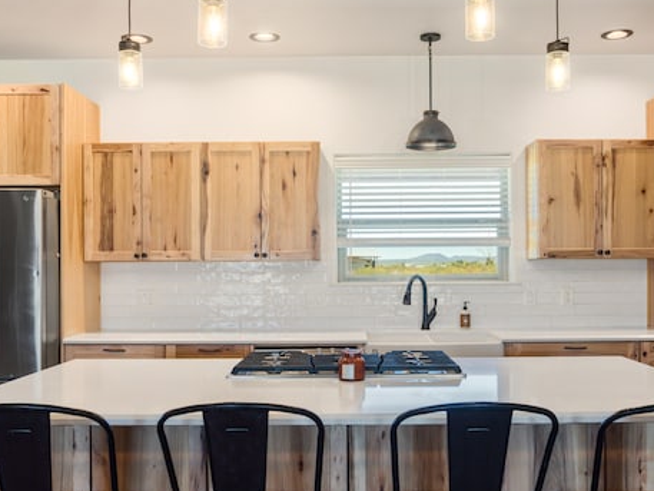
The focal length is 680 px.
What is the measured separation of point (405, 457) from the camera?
6.97 ft

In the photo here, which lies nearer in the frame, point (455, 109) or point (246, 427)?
point (246, 427)

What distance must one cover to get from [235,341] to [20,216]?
4.58 feet

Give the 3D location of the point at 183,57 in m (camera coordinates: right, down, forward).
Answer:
(-0.97, -1.28, 4.69)

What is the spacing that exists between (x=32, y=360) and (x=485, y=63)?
3.43 meters

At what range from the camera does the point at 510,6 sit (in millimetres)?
3721

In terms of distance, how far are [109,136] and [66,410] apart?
3279mm

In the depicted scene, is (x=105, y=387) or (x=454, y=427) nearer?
(x=454, y=427)

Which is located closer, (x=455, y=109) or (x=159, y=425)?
(x=159, y=425)

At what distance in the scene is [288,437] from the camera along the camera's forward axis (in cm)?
215

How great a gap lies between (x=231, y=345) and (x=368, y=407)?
2.21 meters

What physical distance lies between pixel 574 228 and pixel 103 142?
3159 millimetres

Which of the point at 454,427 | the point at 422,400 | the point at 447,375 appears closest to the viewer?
the point at 454,427

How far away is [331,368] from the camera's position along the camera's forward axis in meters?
2.54

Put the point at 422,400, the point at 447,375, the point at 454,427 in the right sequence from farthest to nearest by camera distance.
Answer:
the point at 447,375
the point at 422,400
the point at 454,427

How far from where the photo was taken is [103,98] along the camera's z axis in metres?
4.72

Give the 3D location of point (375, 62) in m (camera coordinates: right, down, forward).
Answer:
(0.34, -1.25, 4.66)

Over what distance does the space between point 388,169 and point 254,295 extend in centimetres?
127

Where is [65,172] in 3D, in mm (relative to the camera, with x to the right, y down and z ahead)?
(-1580, -439, 4153)

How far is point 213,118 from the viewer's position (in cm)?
469

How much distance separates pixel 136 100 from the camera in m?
4.71

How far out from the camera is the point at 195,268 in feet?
15.3

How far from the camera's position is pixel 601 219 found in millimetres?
4206
